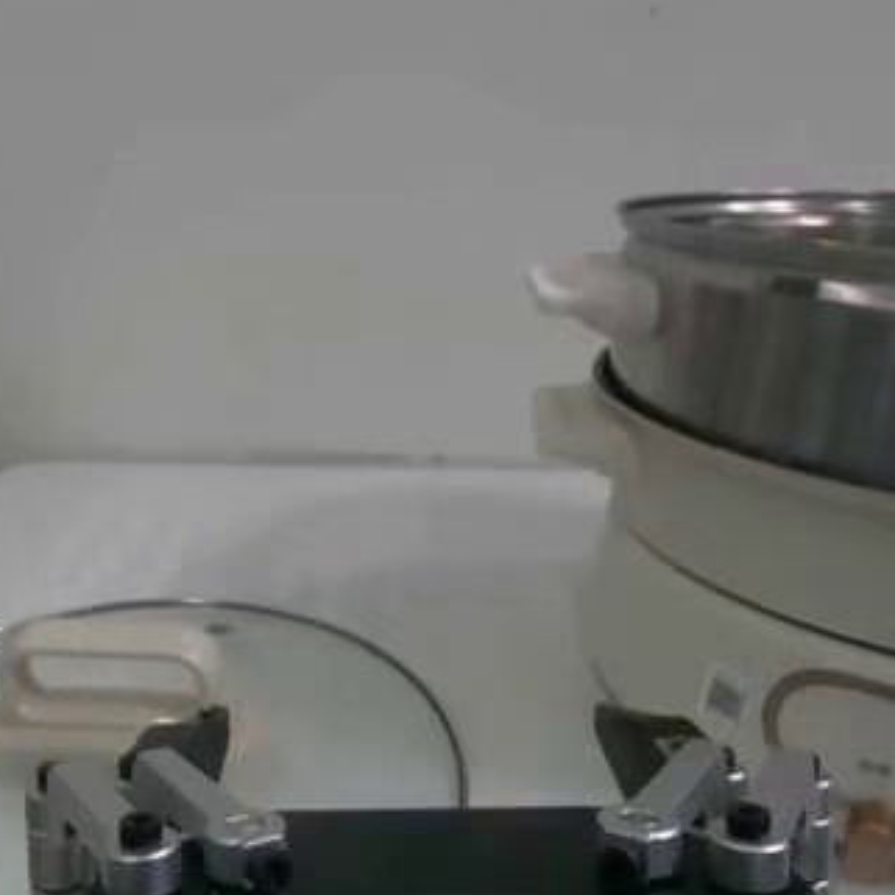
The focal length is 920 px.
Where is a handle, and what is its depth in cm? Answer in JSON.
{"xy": [586, 285], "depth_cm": 36.1}
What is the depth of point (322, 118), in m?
0.63
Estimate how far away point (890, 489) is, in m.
0.28
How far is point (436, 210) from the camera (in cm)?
65.4
